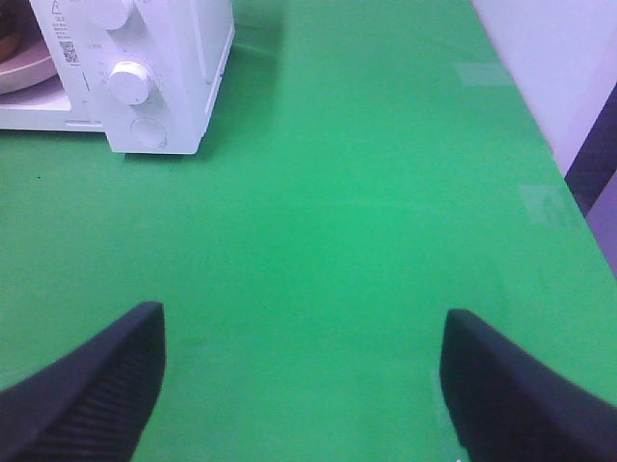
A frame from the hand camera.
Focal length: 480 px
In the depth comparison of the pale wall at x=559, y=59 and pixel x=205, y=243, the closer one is pixel x=205, y=243.
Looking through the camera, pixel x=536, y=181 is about 51 centimetres away.
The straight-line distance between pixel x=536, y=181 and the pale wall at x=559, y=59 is 16 centimetres.
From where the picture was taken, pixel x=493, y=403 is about 10 centimetres away.
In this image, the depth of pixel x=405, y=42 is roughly 71 centimetres.
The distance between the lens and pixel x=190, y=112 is 48 centimetres.
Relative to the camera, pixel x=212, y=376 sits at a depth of 37 centimetres.
